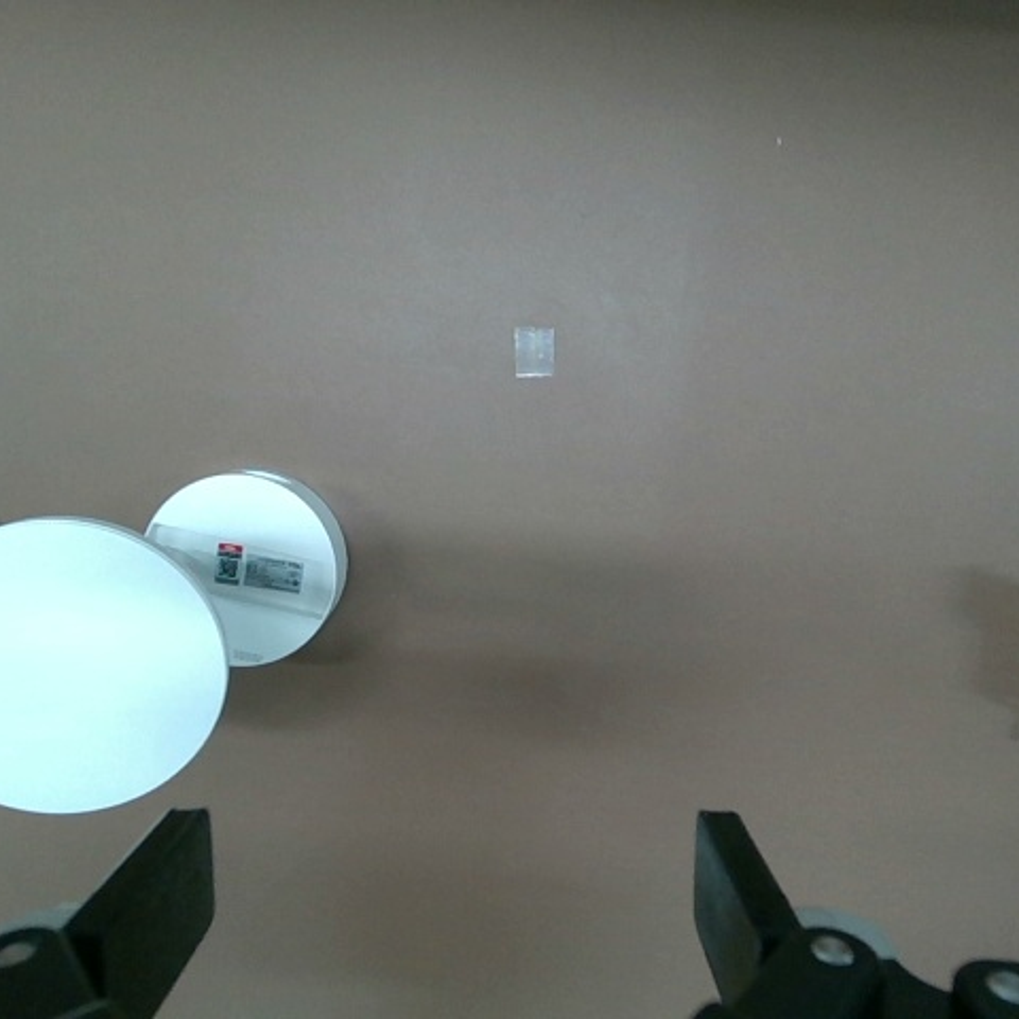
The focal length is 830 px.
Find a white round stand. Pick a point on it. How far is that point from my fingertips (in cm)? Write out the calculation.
Where the fingertips would meet: pixel (456, 829), depth ≈ 16.4 cm
White round stand: pixel (60, 657), depth ≈ 30.4 cm
Forward = object depth - fingertip depth = 30.4 - 16.4 = 14.0 cm
Right of the fingertips ≈ -15.6 cm
Down from the fingertips ≈ -1.1 cm
Distance = sqrt(forward^2 + right^2 + down^2) = sqrt(14.0^2 + (-15.6)^2 + (-1.1)^2) = 21.0 cm
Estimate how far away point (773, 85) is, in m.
0.49
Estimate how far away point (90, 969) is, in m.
0.11
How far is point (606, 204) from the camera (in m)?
0.50
